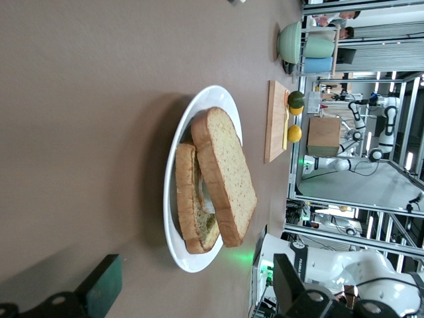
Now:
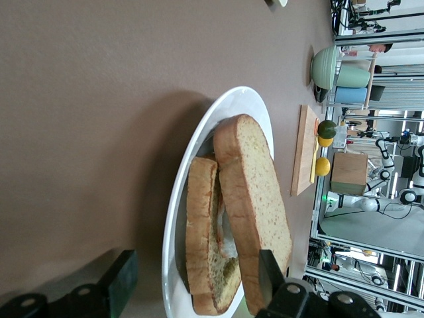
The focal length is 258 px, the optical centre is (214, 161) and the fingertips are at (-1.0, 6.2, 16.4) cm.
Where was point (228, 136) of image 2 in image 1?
[201, 127]
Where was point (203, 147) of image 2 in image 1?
[184, 135]
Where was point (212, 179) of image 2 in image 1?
[193, 159]
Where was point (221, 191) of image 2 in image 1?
[199, 166]
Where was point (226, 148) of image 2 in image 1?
[200, 136]
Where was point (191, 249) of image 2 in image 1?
[181, 208]
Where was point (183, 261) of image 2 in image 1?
[177, 217]
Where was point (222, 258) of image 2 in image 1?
[205, 213]
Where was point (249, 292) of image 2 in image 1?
[223, 232]
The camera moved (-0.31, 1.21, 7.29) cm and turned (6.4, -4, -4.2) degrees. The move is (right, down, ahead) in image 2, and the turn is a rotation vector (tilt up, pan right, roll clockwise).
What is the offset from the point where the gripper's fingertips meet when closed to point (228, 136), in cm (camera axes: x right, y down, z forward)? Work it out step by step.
In image 1: (201, 127)
Lens distortion: small
With the camera's turn undone = (201, 127) rotated by (-6.4, 4, 4.2) degrees = (221, 156)
Parallax in y = 156 - 136 = 20 px
Pixels from centre = 156 - 161 = -5 px
Depth = (focal length · move down - pixels from centre · move ahead) / parallax = (258 · 1.21 - (-5) · 7.29) / 20 = (312.18 - (-36.45)) / 20 = 348.63 / 20 = 17.4 cm
Right of the camera = (x - centre x) · depth / focal length = (228 - 214) · 17.4 / 258 = 0.9 cm
Down from the camera = (y - centre y) · depth / focal length = (136 - 161) · 17.4 / 258 = -1.7 cm
From the fingertips = (right, down, depth) - fingertips = (0.9, -1.7, 17.4) - (-1.0, 6.2, 16.4) = (1.9, -7.9, 1.0) cm
If I closed now, would that point be between the fingertips? no
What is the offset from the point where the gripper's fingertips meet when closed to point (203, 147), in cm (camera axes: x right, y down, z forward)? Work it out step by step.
In image 1: (184, 135)
Lens distortion: small
With the camera's turn undone = (184, 135) rotated by (-6.4, 4, 4.2) degrees = (203, 163)
Parallax in y = 163 - 147 = 16 px
Pixels from centre = 163 - 161 = 2 px
Depth = (focal length · move down - pixels from centre · move ahead) / parallax = (258 · 1.21 - 2 · 7.29) / 16 = (312.18 - 14.58) / 16 = 297.6 / 16 = 18.6 cm
Right of the camera = (x - centre x) · depth / focal length = (203 - 214) · 18.6 / 258 = -0.8 cm
Down from the camera = (y - centre y) · depth / focal length = (147 - 161) · 18.6 / 258 = -1.0 cm
From the fingertips = (right, down, depth) - fingertips = (-0.8, -1.0, 18.6) - (-1.0, 6.2, 16.4) = (0.2, -7.2, 2.2) cm
If I closed now, would that point be between the fingertips? no
